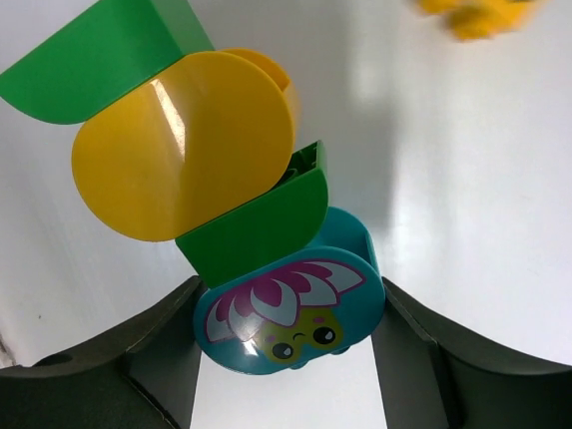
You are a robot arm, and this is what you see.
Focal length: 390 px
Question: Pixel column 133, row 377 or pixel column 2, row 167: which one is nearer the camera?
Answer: Pixel column 133, row 377.

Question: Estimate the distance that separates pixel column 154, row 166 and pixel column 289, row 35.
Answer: 8.2 centimeters.

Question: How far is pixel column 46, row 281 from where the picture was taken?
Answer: 19.4 centimeters.

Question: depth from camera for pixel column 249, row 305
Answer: 11.6 centimeters.

